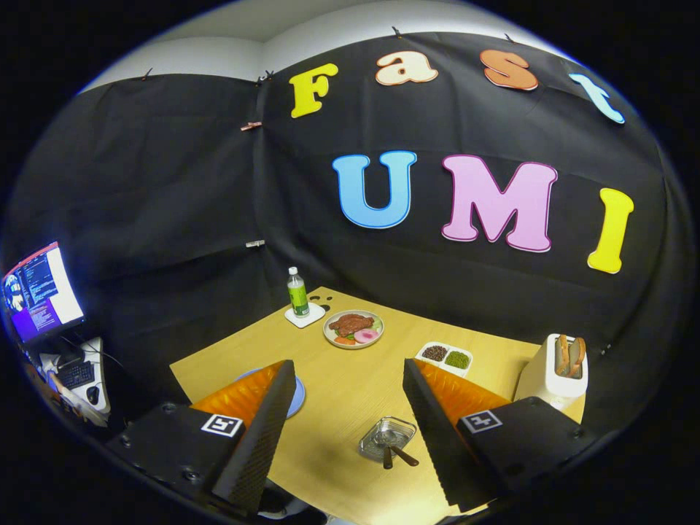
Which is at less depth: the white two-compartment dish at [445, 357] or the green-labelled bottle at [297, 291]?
The closer one is the white two-compartment dish.
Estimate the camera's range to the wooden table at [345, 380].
That's 54.9 cm.
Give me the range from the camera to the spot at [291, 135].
The spot at [291, 135] sits about 92.7 cm away.
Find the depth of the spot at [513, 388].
42.1 cm.
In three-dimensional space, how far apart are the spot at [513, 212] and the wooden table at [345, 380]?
Looks like 70.3 cm.
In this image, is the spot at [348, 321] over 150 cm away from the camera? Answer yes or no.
no
